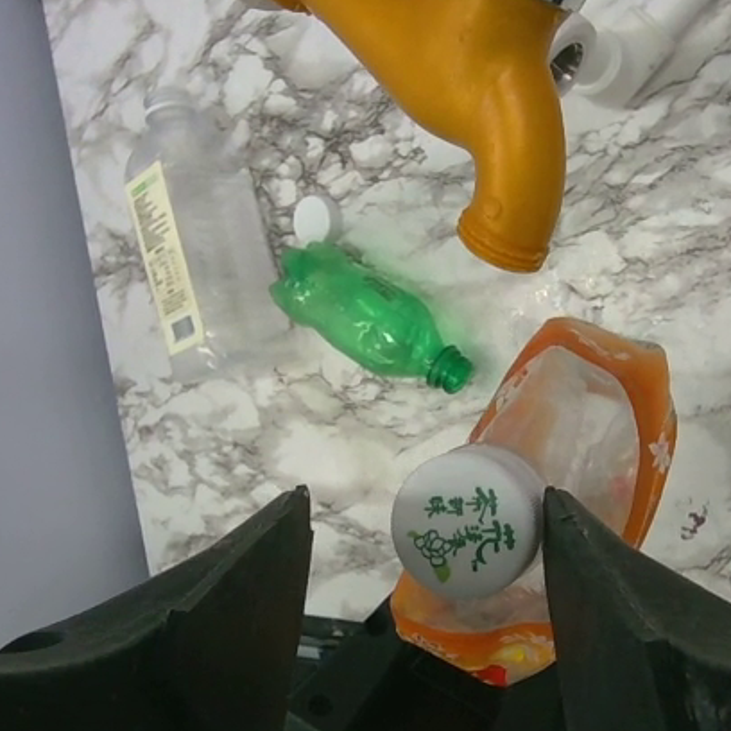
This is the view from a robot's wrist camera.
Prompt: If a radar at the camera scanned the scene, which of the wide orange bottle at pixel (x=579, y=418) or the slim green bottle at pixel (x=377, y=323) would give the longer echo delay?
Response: the slim green bottle

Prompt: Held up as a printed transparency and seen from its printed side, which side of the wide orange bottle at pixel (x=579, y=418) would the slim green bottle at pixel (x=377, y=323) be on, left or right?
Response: left

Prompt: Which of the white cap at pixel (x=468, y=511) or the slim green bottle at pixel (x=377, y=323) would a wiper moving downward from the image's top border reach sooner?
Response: the slim green bottle

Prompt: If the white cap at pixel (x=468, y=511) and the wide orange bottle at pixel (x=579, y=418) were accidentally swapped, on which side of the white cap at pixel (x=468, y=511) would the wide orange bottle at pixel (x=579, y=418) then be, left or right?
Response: left

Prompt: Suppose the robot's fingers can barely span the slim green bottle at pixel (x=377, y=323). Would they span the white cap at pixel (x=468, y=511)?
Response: yes

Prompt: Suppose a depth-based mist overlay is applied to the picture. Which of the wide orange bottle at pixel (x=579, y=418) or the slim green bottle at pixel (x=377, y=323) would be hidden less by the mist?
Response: the wide orange bottle

